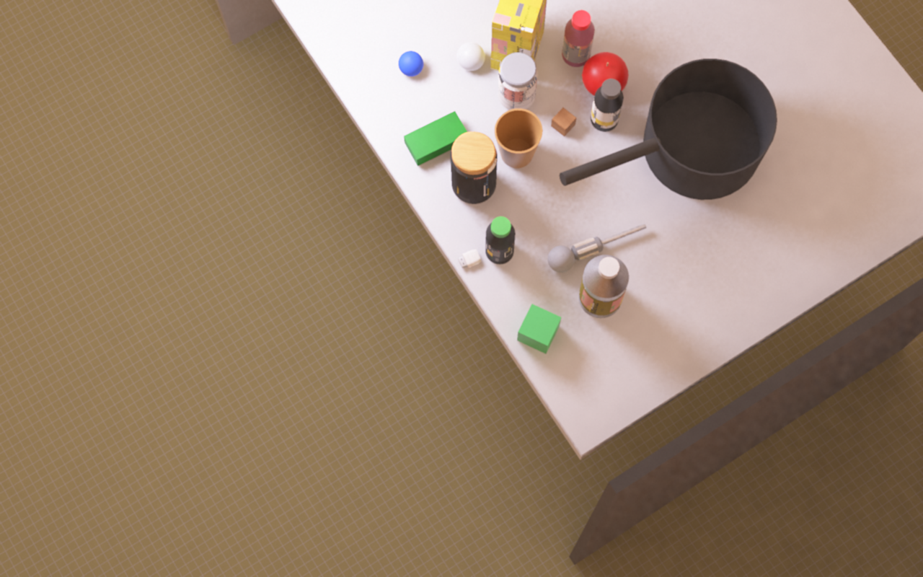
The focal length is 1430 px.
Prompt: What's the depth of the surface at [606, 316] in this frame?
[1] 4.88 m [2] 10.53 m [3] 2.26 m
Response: 3

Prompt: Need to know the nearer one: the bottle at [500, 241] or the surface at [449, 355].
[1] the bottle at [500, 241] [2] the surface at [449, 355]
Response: 1

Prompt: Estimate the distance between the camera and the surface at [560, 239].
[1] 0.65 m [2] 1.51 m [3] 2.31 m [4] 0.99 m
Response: 3

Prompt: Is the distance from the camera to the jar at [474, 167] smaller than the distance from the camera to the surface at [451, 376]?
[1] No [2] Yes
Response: 2

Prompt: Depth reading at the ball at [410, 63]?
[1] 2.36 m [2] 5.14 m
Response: 1

